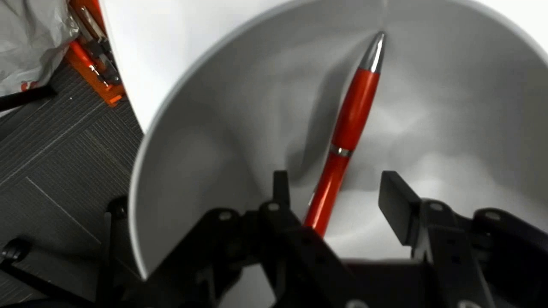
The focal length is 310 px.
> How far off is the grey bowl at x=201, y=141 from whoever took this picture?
12.8 cm from the camera.
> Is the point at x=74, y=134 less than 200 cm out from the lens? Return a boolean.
true
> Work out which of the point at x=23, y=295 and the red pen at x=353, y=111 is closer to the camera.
Should be the red pen at x=353, y=111.
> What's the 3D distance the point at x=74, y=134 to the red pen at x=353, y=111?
Somewhere around 100.5 cm.
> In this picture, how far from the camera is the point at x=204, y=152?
Estimated at 13.5 cm.
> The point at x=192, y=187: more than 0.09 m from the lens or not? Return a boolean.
true
